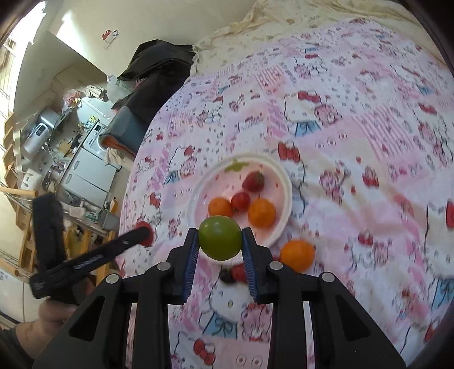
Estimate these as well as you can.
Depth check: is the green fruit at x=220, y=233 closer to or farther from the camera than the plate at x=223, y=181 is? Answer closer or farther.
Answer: Closer.
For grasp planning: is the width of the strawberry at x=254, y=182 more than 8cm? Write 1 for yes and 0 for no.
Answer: 0
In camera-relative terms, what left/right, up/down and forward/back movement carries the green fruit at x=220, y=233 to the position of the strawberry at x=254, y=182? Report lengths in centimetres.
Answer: Right by 5.6cm; up by 3.9cm; forward by 16.6cm.
